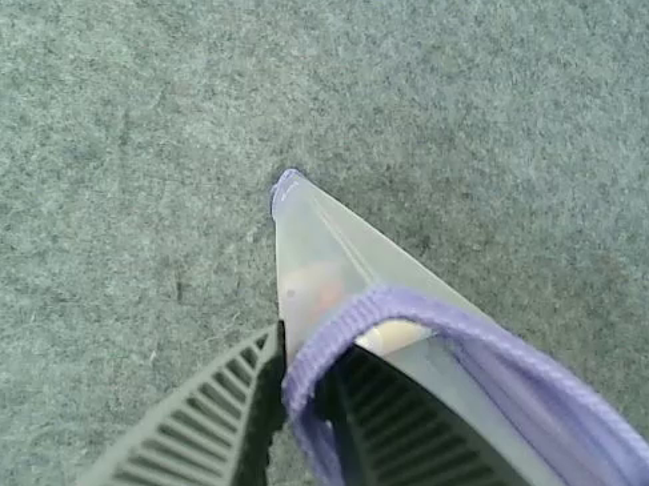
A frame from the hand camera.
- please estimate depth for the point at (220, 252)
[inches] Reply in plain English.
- Looking through the camera, the point at (220, 252) is about 10.2in away.
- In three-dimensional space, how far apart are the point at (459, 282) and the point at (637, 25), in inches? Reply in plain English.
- Measured in 3D, the distance from the point at (459, 282) to the point at (637, 25) is 5.9in.
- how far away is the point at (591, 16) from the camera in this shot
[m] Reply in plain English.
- Along the camera's viewing axis, the point at (591, 16) is 0.282m out.
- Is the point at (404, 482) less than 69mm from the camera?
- No.
